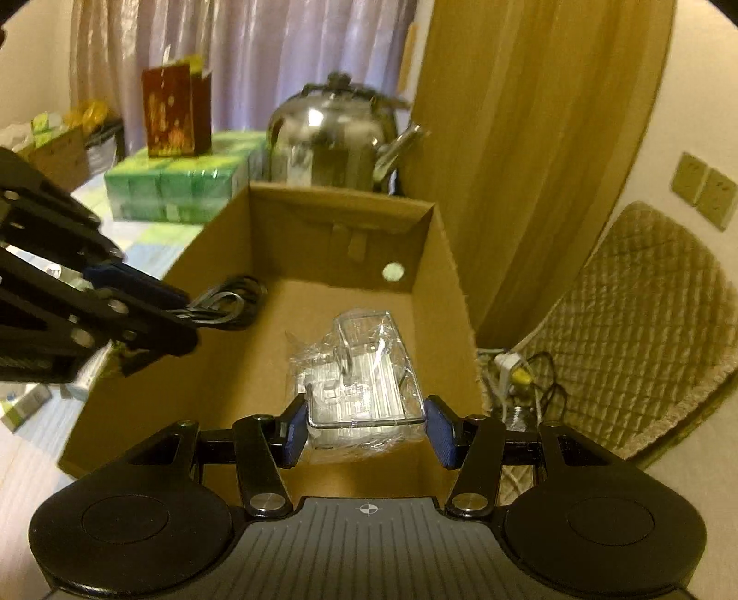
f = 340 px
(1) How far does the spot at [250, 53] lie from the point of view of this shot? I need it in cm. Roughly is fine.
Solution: The distance between the lens and the spot at [250, 53] is 105 cm.
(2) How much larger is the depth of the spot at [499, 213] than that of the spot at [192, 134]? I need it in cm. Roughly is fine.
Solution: The offset in depth of the spot at [499, 213] relative to the spot at [192, 134] is 21 cm.
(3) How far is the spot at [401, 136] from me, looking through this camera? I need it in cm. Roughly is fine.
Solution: The range from the camera to the spot at [401, 136] is 43 cm.
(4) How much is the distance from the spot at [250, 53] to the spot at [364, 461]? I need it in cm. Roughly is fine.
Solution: The distance separating the spot at [250, 53] and the spot at [364, 461] is roughly 150 cm.
